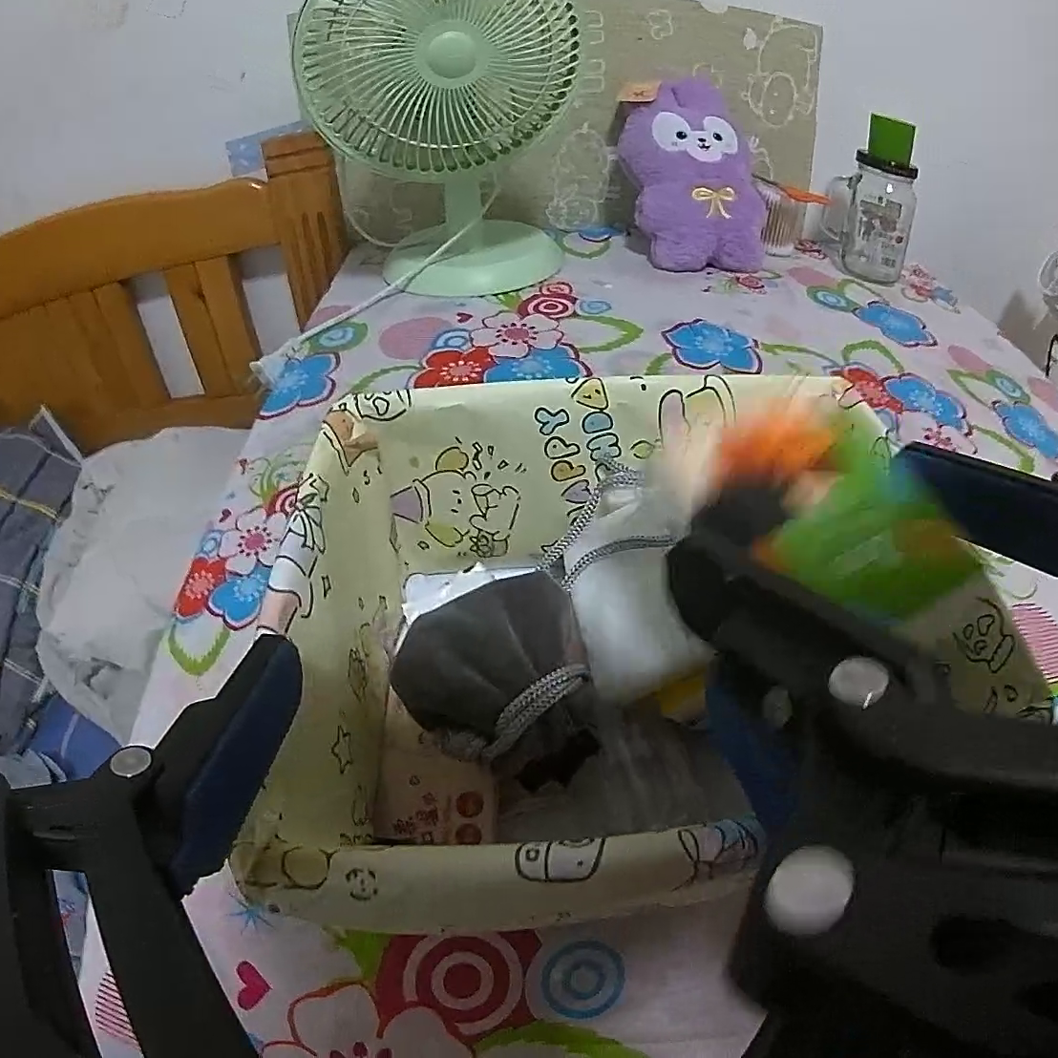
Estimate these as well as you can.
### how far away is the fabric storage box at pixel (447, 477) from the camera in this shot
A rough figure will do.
Approx. 21 cm.

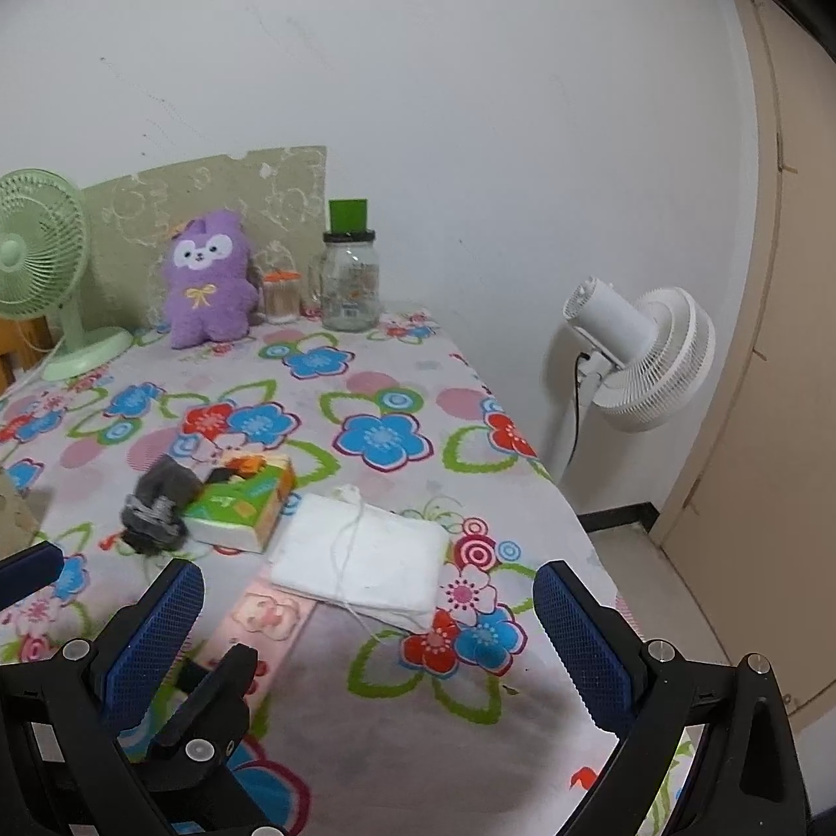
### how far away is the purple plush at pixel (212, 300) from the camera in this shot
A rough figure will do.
Approx. 50 cm.

